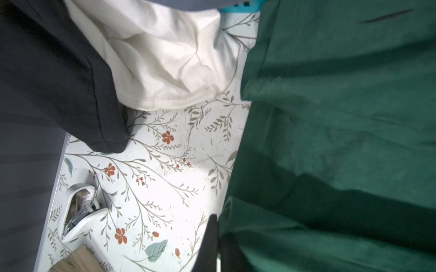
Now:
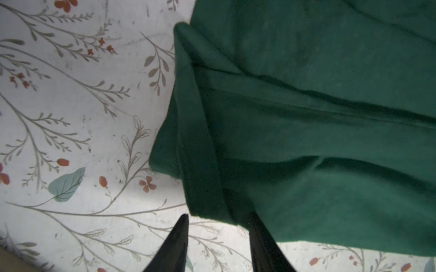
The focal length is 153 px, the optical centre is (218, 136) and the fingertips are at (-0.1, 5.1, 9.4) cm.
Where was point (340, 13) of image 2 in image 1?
[360, 139]
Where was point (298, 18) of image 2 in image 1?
[321, 143]
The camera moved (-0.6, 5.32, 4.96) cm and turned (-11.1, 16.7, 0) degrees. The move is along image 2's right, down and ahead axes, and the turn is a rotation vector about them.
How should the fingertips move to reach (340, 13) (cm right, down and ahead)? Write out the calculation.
Same point in image 1: (360, 139)
Lens distortion: small
Corrected for the turn = (360, 139) rotated by (11.1, -16.7, 0) degrees = (294, 111)
Shift in y = 111 - 13 = 98 px
Pixels from centre = 111 - 136 = -25 px
Depth = (focal length · move down - pixels from centre · move ahead) / shift = (153 · 5.32 - (-25) · 4.96) / 98 = (813.96 - (-124)) / 98 = 937.96 / 98 = 9.6 cm
Right of the camera ≈ 7.7 cm
Down from the camera ≈ -7.2 cm
Offset = (right, down, depth) - fingertips = (7.7, -7.2, 9.6) - (-0.1, 5.1, 9.4) = (7.8, -12.3, 0.2) cm
Between the fingers? no
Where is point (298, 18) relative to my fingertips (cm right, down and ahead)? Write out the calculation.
Same point in image 1: (321, 143)
Lens distortion: small
Corrected for the turn = (321, 143) rotated by (11.1, -16.7, 0) degrees = (266, 114)
Shift in y = 114 - 18 = 96 px
Pixels from centre = 114 - 136 = -22 px
Depth = (focal length · move down - pixels from centre · move ahead) / shift = (153 · 5.32 - (-22) · 4.96) / 96 = (813.96 - (-109.12)) / 96 = 923.08 / 96 = 9.6 cm
Right of the camera ≈ 5.0 cm
Down from the camera ≈ -6.9 cm
Offset = (right, down, depth) - fingertips = (5.0, -6.9, 9.6) - (-0.1, 5.1, 9.4) = (5.1, -12.0, 0.2) cm
Between the fingers? no
